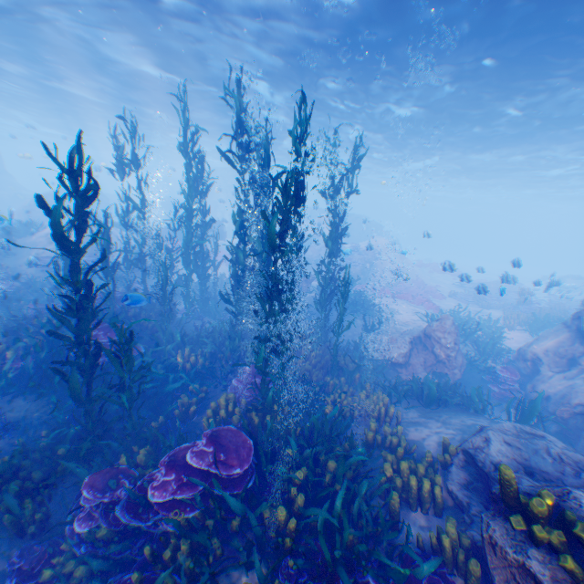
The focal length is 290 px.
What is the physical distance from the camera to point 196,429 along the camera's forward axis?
7.27 m

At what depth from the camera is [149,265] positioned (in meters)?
19.1

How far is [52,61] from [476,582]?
27.8 m

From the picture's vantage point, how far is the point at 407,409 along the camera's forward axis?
8.82 metres

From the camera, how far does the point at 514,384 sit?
11.1 metres

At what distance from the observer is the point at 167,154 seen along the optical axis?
47.5 metres

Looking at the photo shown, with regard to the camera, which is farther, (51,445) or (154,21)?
(154,21)

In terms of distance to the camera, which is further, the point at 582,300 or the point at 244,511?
the point at 582,300

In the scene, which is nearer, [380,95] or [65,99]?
[380,95]

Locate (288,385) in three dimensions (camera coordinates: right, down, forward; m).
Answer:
(-0.09, 2.52, 7.88)

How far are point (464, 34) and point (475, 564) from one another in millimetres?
15729

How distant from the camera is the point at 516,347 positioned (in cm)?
1608

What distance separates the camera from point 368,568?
4.01 m

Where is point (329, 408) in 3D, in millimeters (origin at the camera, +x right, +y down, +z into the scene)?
(986, 3030, 7605)

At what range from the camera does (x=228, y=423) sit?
6.74 m

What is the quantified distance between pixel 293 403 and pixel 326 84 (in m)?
17.1

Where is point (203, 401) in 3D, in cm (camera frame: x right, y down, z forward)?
(-250, 309, 821)

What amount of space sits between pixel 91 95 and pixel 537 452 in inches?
1270

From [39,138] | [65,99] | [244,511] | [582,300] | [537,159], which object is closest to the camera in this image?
[244,511]

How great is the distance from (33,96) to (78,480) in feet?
107

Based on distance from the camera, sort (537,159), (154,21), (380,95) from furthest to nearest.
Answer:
1. (537,159)
2. (380,95)
3. (154,21)

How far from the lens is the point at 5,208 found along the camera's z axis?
32.4 meters

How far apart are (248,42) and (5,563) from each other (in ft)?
59.3
